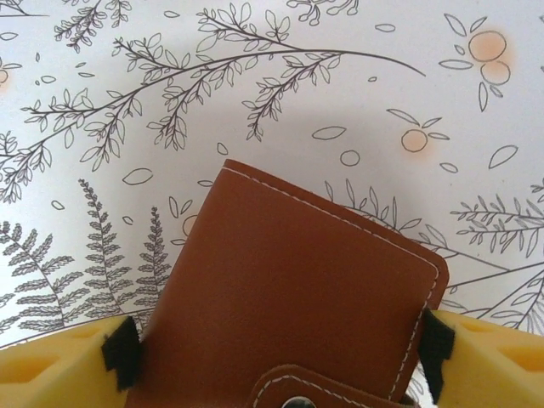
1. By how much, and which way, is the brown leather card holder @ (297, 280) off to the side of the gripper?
right: 0.5 cm
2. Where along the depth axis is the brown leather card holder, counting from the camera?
8.8 cm
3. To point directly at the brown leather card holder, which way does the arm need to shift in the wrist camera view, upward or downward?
up
